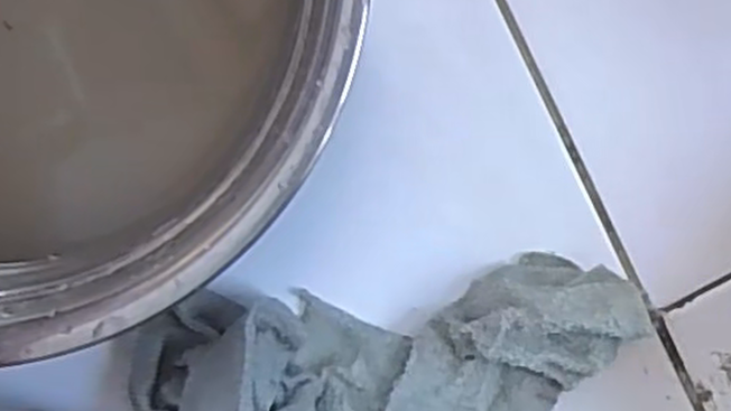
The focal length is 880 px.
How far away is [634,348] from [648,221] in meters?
0.051

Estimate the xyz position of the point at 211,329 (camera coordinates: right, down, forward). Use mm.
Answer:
(-55, 45, 322)

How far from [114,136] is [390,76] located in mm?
114

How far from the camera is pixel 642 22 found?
1.056 feet

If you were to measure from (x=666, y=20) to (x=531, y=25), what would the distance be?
5.3 centimetres

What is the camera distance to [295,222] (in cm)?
32.9

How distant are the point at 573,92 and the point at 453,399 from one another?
12.3cm

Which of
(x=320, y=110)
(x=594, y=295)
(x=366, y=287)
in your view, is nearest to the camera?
(x=320, y=110)

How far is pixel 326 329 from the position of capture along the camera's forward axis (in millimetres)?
332

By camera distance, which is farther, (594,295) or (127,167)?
(127,167)

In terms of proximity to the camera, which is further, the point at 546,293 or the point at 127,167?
the point at 127,167

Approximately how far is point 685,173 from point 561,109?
5.6 cm

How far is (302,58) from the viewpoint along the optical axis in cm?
25.4

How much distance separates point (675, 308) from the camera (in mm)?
336

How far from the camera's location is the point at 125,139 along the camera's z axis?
35.3 centimetres

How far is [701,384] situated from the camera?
0.341 meters

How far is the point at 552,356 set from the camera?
311 millimetres

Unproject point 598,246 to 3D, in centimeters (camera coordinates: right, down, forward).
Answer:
(8.9, 1.6, 32.9)

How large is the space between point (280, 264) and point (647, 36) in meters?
0.163

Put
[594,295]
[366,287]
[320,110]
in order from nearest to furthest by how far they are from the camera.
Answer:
[320,110] → [594,295] → [366,287]

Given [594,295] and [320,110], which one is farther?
[594,295]

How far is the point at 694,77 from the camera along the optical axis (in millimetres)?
326

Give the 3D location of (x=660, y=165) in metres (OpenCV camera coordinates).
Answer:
(0.114, -0.016, 0.330)
